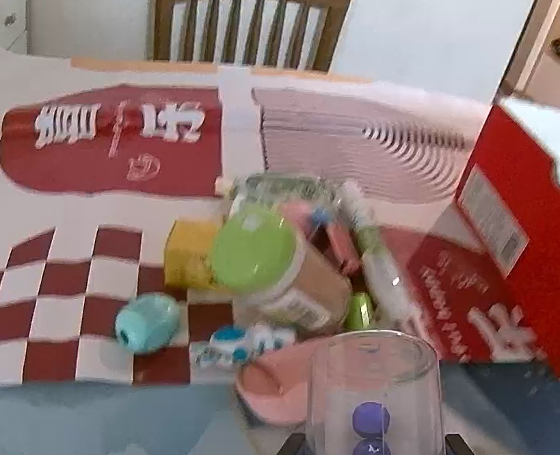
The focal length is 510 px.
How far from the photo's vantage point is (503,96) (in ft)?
9.419

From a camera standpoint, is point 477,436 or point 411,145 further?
point 411,145

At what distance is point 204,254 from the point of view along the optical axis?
31.6 cm

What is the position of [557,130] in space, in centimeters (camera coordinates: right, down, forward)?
(24.4, -9.7, 41.2)

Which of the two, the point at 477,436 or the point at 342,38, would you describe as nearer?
the point at 477,436

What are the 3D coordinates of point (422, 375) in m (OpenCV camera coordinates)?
(0.038, 0.040, 0.130)

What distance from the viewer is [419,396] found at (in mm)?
125

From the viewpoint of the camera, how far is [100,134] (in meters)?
0.447

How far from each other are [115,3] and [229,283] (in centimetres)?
108.9

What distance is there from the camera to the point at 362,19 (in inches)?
47.95

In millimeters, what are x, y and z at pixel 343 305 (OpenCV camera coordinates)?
(36, 44, 288)

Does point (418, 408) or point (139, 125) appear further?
point (139, 125)

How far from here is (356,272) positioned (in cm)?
33.3

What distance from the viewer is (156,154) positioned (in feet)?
1.419

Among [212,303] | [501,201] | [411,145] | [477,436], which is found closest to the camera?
[477,436]

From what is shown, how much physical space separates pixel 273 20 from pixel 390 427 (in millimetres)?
1205

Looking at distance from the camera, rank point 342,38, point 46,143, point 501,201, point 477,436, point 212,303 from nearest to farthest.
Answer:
point 477,436
point 212,303
point 501,201
point 46,143
point 342,38

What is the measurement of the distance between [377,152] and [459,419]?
0.929 feet

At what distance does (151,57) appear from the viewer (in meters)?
1.153

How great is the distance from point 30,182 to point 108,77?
0.214 m

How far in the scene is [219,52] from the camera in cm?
121.8

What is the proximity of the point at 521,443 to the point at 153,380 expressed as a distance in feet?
0.707

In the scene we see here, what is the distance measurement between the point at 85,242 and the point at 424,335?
23.2cm
